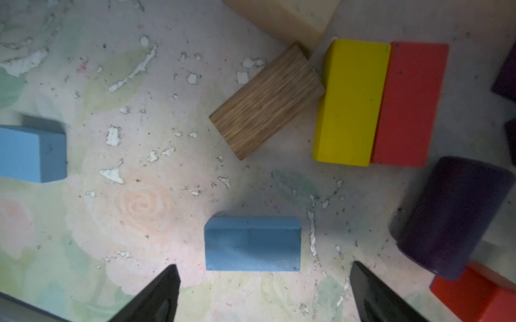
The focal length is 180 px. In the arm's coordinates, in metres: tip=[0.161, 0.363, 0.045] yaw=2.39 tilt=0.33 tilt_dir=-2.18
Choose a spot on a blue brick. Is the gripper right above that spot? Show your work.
Blue brick: at (257, 244)
Going straight down, the gripper lands at: (263, 249)
Gap right in the image ≈ -0.004 m
Gap up in the image ≈ 0.003 m
Image right, in the arm's axes = (cos(yaw), sin(yaw)) = (cos(2.39), sin(2.39)) = (-0.731, 0.683)
Image up, in the arm's axes = (-sin(yaw), cos(yaw)) = (-0.683, -0.731)
Move = gap right · image right + gap up · image up = -0.004 · (-0.731, 0.683) + 0.003 · (-0.683, -0.731) = (0.001, -0.005) m
New position = tip + move = (0.161, 0.363) + (0.001, -0.005) = (0.162, 0.358) m
Length of the move = √(0.001² + (-0.005)²) = 0.005 m
Lined up (within 0.02 m)? 0.005 < 0.02, so yes
